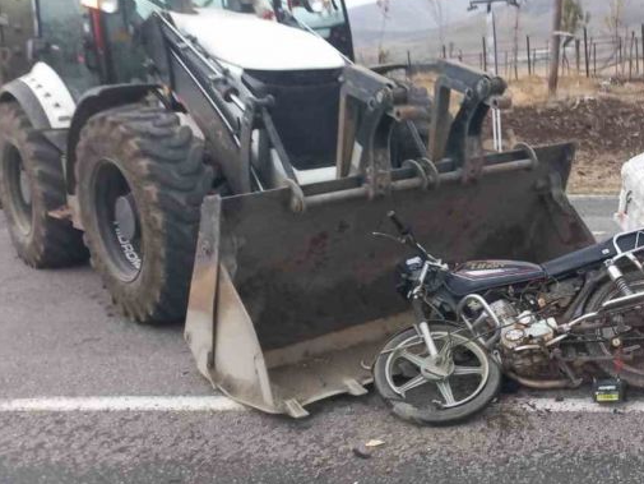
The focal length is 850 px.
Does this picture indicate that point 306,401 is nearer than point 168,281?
Yes

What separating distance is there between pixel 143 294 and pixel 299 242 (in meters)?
1.18

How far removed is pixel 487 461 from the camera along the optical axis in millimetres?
3514

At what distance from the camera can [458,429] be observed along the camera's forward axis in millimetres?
3788

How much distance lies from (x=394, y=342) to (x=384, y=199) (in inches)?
32.1

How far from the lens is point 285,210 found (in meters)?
4.26

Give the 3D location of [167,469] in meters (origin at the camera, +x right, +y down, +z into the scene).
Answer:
(-0.65, 0.96, 3.57)

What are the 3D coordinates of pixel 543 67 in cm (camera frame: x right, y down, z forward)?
(746, -588, 2867)

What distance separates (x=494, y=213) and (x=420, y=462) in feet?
6.57

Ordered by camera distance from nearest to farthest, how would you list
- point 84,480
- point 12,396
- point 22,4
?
point 84,480 < point 12,396 < point 22,4

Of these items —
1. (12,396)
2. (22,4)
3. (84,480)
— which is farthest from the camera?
(22,4)

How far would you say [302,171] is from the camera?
5.05m

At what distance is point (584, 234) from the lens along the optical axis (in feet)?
16.9

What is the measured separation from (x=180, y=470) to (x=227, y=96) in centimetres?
230

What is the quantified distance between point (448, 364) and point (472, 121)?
1405mm

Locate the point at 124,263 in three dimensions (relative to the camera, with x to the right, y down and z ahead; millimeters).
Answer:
(-1276, 140, 5444)

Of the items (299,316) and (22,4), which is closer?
(299,316)

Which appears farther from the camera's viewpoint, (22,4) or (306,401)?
(22,4)

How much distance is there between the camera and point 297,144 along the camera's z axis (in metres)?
5.09

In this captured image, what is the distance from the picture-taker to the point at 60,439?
3.87 metres

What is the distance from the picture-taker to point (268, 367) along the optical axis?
14.3 ft

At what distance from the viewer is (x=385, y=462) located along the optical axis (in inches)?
140

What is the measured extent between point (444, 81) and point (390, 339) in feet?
4.59
